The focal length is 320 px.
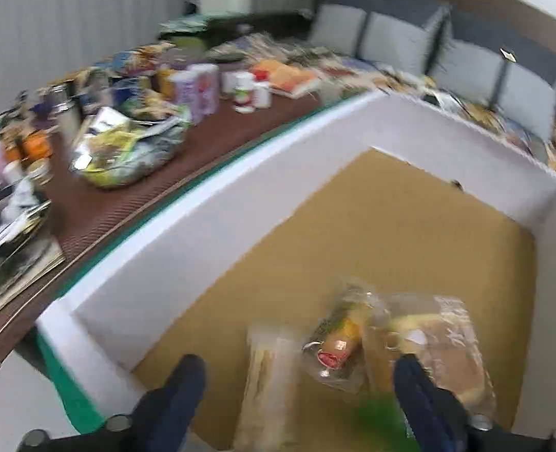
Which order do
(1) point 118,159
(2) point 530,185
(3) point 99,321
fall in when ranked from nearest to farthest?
1. (3) point 99,321
2. (2) point 530,185
3. (1) point 118,159

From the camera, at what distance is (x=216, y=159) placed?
583 mm

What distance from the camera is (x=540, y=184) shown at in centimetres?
31.8

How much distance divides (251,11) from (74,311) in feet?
5.49

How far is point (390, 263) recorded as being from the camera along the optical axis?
0.29m

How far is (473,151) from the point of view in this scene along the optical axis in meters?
0.37

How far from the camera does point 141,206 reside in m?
0.47

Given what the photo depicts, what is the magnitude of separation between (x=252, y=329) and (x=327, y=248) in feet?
0.38

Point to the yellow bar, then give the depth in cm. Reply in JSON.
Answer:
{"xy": [268, 411], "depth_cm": 17.8}

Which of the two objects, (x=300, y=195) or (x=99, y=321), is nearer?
(x=99, y=321)

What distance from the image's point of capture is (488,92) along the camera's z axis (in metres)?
0.94

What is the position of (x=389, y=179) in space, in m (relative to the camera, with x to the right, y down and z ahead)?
(0.147, -0.065, 0.402)

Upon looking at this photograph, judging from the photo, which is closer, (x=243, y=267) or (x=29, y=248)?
(x=243, y=267)

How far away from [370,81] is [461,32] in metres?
0.53

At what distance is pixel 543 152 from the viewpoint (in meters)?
0.80

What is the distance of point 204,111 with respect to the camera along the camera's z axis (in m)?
0.67

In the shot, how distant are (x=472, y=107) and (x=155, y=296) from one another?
3.976 feet

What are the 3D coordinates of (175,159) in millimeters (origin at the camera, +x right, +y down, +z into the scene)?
(-186, -126, 553)
